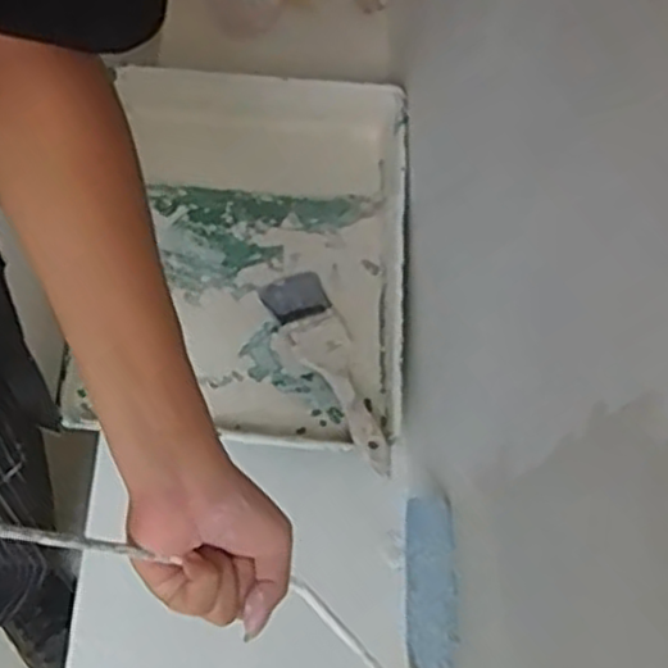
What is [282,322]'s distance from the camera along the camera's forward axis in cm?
79.2

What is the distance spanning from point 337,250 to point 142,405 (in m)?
0.424

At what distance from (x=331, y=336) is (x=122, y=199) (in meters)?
0.377

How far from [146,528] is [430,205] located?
0.491m

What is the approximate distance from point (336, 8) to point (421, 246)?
0.323 m

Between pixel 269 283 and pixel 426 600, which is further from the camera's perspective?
pixel 269 283

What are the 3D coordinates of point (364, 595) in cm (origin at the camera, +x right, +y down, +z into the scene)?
(2.1, 21.3, 74.1)

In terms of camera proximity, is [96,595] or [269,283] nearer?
[96,595]

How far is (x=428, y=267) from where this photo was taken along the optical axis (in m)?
0.864

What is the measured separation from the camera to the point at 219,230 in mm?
837

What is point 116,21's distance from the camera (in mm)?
342

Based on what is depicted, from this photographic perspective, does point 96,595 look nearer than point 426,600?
No

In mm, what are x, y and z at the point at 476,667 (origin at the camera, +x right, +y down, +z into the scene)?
(85, 209, 581)

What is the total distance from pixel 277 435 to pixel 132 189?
361mm

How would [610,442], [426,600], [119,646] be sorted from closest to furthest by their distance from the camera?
1. [610,442]
2. [426,600]
3. [119,646]

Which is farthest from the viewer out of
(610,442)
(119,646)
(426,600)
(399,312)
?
(399,312)

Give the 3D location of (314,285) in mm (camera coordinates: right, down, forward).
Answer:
(-21, -44, 815)

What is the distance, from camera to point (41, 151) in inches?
15.87

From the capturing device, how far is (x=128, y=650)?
2.225 feet

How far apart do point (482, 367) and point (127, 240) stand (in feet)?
1.562

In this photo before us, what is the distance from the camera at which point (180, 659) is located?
0.685 meters

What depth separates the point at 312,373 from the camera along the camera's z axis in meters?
0.776

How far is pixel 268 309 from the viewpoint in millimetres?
797
